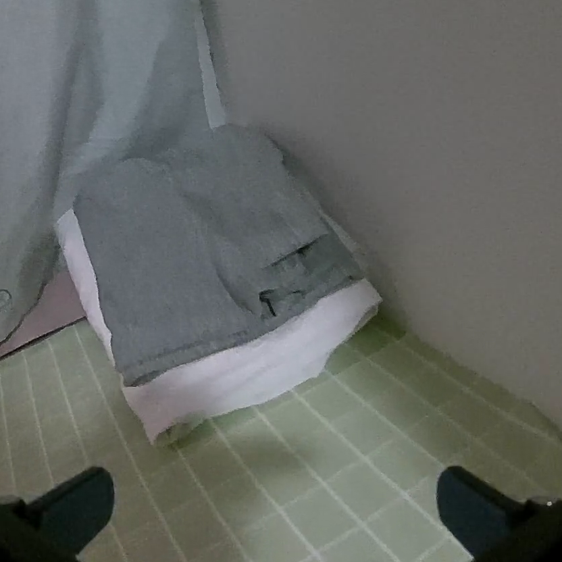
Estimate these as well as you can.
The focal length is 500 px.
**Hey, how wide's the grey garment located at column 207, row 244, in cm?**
21.8 cm.

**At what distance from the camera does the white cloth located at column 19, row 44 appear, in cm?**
37.5 cm.

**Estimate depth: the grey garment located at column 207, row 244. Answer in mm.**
453 mm.

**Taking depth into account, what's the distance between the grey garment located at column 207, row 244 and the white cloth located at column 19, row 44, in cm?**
28.6 cm.

